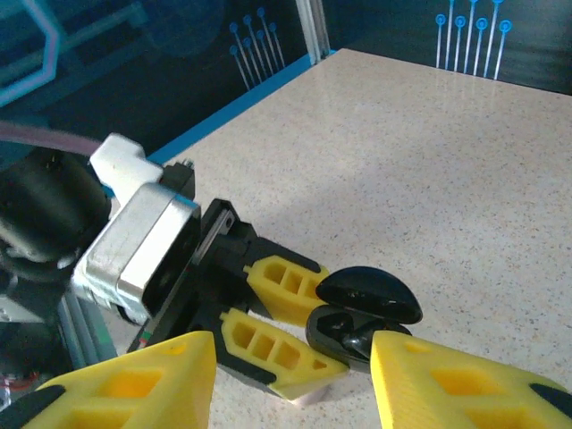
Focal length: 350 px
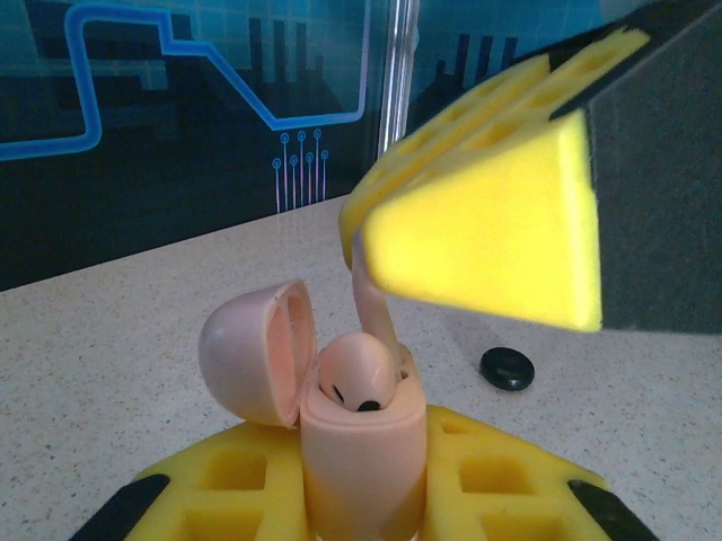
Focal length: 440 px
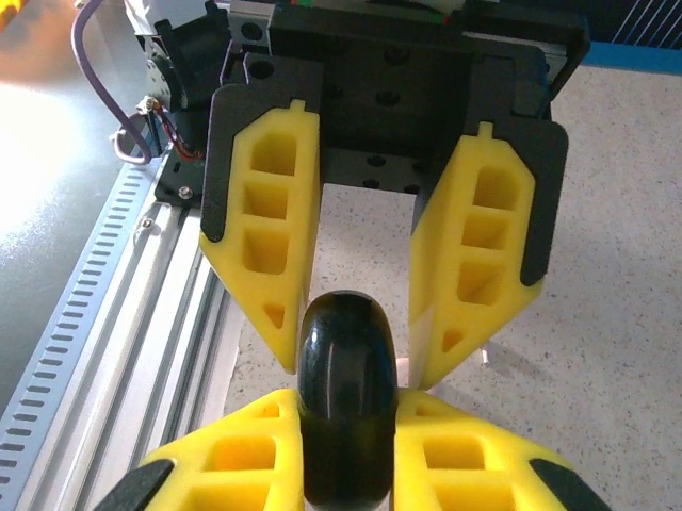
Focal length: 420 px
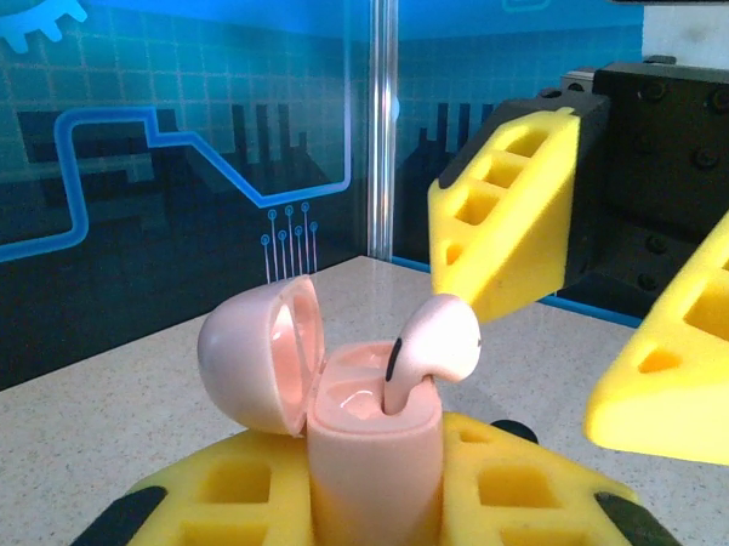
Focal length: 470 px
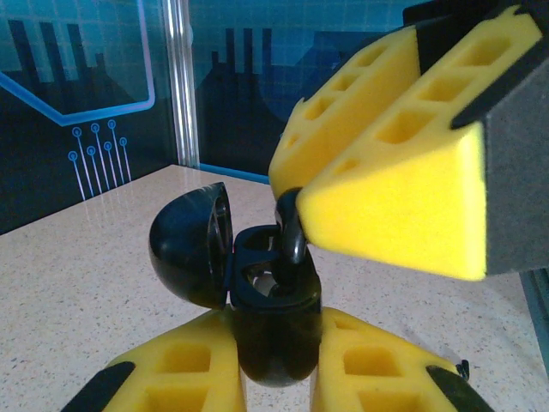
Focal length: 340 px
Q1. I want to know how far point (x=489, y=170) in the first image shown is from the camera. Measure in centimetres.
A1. The camera is 45.9 cm from point (x=489, y=170) in the first image shown.

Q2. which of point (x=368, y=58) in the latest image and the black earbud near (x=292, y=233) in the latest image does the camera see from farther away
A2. My answer is point (x=368, y=58) in the latest image.

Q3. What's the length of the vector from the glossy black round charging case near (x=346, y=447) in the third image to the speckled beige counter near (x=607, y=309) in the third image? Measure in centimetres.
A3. ~42.4 cm

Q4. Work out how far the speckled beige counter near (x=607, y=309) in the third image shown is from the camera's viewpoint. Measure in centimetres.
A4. Roughly 40.8 cm.

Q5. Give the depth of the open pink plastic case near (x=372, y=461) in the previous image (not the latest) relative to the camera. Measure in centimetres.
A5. 6.1 cm.

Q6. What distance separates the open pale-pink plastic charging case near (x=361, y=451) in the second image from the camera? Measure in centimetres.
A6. Approximately 6.1 cm.

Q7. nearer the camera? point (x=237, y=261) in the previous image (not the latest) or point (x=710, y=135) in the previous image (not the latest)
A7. Should be point (x=710, y=135) in the previous image (not the latest).

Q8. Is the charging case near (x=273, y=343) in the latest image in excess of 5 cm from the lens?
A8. Yes.

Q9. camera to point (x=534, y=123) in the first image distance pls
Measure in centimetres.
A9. Point (x=534, y=123) in the first image sits about 49.3 cm away.

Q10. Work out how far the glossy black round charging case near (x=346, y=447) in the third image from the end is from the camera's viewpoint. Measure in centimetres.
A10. That's 7.4 cm.

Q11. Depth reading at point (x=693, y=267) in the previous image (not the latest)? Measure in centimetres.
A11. 8.5 cm from the camera.

